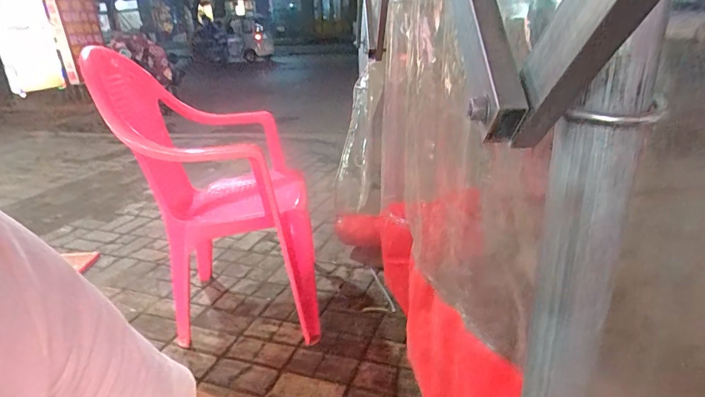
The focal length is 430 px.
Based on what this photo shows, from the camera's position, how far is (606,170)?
308 millimetres

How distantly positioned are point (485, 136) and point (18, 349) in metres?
0.308

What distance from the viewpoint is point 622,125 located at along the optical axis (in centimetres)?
28.4

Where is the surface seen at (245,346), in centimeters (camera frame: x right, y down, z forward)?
(-32.9, 45.5, 133.9)

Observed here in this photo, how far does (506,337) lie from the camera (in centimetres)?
65.6

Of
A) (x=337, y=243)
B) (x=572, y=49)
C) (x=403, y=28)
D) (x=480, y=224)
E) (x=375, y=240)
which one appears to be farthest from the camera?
(x=337, y=243)

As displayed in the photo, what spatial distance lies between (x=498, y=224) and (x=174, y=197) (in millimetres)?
998

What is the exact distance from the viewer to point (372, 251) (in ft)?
5.657

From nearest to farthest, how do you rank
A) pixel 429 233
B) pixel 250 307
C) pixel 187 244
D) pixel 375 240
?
pixel 429 233
pixel 187 244
pixel 250 307
pixel 375 240

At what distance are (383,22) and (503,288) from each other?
80.2 centimetres

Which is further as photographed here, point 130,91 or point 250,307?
point 250,307

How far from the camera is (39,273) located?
0.232 meters

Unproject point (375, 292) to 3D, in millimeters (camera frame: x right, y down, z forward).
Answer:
(85, 342, 1583)

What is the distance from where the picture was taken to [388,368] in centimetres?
122.4

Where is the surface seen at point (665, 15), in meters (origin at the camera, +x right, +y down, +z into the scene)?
(0.193, -0.113, 0.267)

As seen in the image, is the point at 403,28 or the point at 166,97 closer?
the point at 403,28

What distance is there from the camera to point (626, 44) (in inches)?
10.67

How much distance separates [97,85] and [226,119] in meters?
0.511

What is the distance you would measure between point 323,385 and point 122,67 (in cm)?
106.2

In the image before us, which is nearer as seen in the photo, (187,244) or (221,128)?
(187,244)

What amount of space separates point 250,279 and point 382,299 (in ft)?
1.788

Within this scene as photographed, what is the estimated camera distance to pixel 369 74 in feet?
5.153

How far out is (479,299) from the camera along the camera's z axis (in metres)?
0.702
